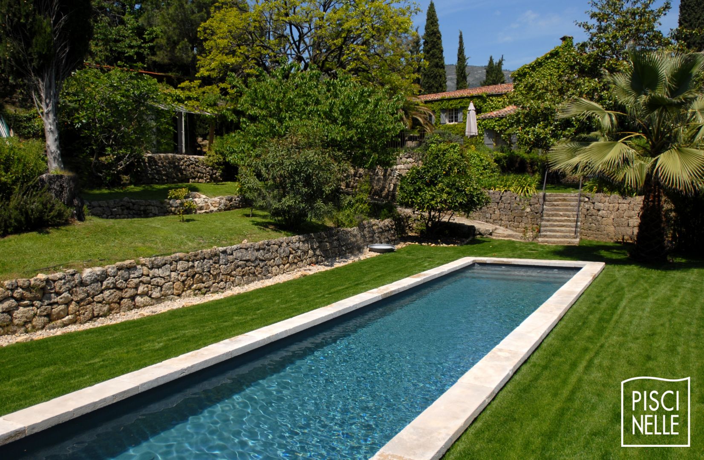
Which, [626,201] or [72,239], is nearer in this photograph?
[72,239]

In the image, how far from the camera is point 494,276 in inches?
577

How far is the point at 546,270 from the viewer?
15.0 m

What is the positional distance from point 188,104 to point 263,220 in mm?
11561

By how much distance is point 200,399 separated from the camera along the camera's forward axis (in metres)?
6.56

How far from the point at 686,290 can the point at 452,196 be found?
27.1ft

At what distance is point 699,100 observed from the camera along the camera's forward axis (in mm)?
13359

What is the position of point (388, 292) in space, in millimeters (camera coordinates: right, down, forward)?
(831, 1451, 11570)

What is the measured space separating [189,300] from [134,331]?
7.59ft

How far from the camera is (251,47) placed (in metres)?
26.5

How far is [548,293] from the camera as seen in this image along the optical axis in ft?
41.2

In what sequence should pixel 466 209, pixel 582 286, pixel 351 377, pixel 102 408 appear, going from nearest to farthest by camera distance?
pixel 102 408
pixel 351 377
pixel 582 286
pixel 466 209

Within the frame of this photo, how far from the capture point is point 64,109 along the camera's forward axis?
56.7 feet

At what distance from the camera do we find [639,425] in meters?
5.38

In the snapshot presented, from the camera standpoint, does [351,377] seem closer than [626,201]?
Yes

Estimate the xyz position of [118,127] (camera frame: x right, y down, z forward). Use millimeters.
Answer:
(-8473, -3737, 18203)

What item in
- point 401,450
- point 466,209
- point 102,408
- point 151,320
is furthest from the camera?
point 466,209

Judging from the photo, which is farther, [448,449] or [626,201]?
[626,201]

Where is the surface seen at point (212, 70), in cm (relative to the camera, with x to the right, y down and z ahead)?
(-764, -876, 2745)

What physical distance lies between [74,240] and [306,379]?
649 centimetres

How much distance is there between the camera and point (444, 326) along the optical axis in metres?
10.0

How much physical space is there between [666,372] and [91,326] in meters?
9.40

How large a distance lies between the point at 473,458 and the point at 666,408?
2.69 meters
